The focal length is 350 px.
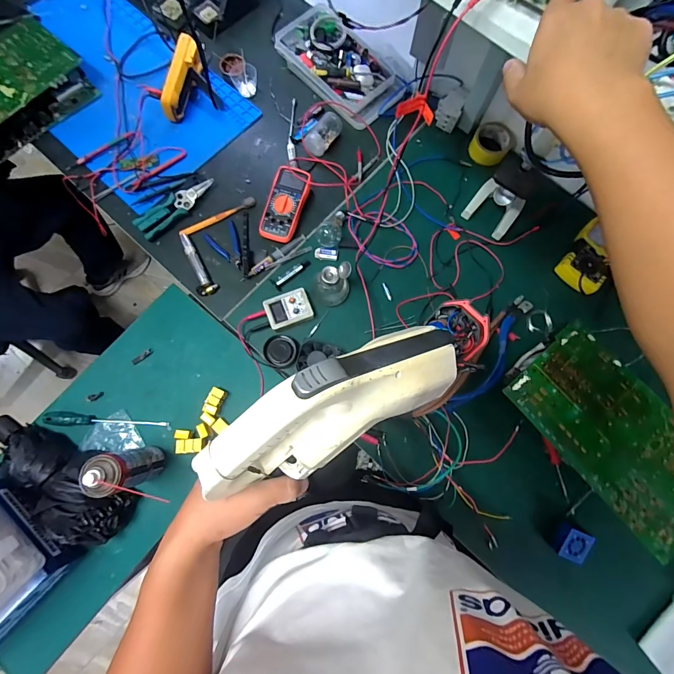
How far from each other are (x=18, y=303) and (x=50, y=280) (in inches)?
29.27

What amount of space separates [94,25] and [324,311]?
1.045m

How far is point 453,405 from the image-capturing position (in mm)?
752

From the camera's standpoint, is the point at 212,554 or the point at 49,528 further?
the point at 49,528

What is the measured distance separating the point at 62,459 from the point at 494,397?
0.862 metres

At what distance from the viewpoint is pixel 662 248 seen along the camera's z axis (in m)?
0.230

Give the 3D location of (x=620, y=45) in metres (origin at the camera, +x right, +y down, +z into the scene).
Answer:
(0.205, -0.211, 0.257)

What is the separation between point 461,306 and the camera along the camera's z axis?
0.417 meters

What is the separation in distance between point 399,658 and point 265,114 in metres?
1.069

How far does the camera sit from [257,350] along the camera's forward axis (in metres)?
0.759

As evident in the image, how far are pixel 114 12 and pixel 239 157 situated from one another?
60.4 centimetres

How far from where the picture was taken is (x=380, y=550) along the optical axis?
0.357m

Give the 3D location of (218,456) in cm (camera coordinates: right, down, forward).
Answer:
(-8.8, 9.0, 26.6)

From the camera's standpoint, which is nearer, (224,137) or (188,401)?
(188,401)

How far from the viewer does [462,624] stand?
9.90 inches

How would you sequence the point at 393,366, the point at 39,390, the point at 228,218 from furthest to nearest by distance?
the point at 39,390, the point at 228,218, the point at 393,366

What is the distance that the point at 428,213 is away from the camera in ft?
2.794

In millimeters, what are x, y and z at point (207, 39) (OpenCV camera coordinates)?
(-346, -798, 951)

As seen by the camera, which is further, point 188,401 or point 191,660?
point 188,401

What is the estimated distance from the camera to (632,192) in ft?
0.787

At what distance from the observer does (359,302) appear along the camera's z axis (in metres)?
0.795

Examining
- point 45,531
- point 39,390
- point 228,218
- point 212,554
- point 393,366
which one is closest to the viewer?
point 393,366

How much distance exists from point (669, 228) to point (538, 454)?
2.087 ft
